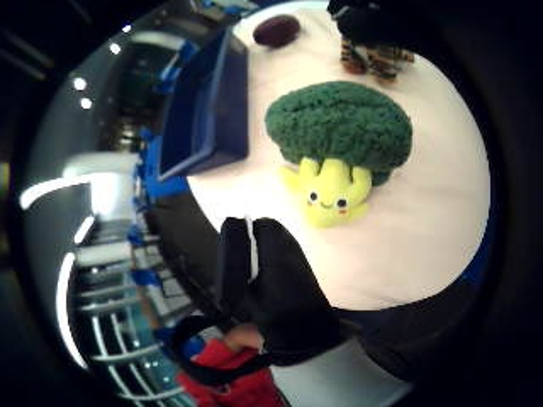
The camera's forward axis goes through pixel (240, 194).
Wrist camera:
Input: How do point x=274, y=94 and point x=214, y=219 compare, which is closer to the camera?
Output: point x=274, y=94
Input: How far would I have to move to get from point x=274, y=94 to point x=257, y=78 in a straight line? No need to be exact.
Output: 66 mm
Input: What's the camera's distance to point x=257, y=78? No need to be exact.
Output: 209 mm
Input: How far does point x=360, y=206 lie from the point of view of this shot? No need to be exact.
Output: 103 mm
